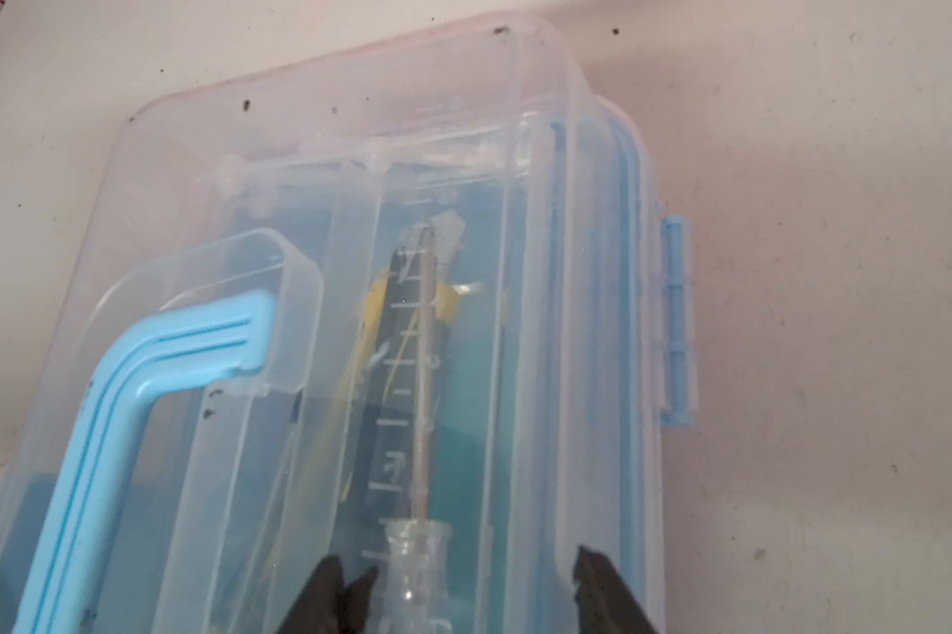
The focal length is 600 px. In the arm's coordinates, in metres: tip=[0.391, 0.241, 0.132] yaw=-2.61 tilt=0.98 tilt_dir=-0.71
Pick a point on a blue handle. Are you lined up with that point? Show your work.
Blue handle: pixel (179, 349)
Going straight down, the gripper lands at: (611, 564)
Offset right in the picture ~ -0.063 m
Offset up in the picture ~ 0.043 m
Picture right, in the arm's axes = (cos(yaw), sin(yaw)) = (cos(-2.61), sin(-2.61)) = (-0.862, -0.507)
Picture up, in the arm's axes = (-sin(yaw), cos(yaw)) = (0.507, -0.862)
Move = offset right * picture right + offset up * picture up = -0.063 * (-0.862, -0.507) + 0.043 * (0.507, -0.862) = (0.076, -0.005) m
Goal = tip + move = (0.391, 0.241) + (0.076, -0.005) = (0.467, 0.236) m
Length of the move = sqrt(0.076**2 + (-0.005)**2) = 0.076 m
Lined up (within 0.02 m)? 0.076 >= 0.02, so no
